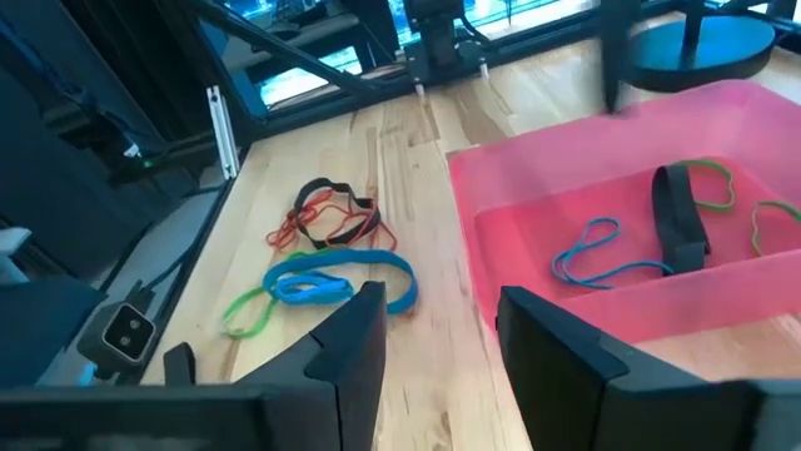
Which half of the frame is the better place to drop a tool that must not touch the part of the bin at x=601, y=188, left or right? left
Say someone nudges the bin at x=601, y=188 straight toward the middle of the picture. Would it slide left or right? left
